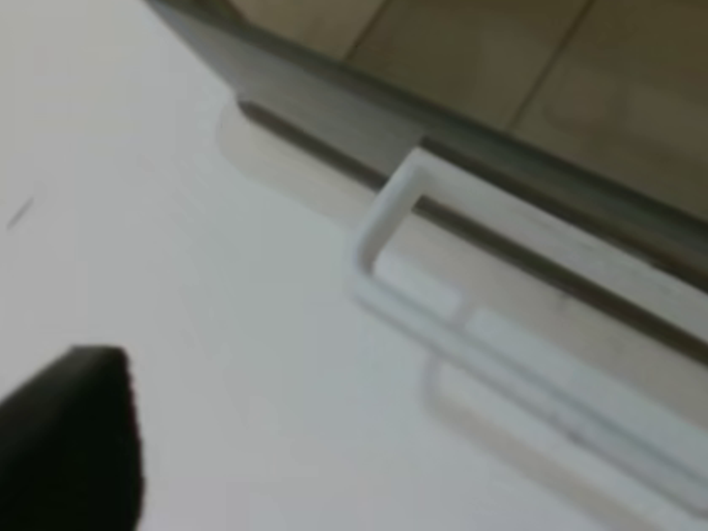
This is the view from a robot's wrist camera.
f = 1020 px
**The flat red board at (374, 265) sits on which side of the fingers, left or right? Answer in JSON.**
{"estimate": null}

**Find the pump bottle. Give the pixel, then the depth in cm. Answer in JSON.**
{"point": null, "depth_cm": null}

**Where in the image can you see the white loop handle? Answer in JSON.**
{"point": [573, 353]}

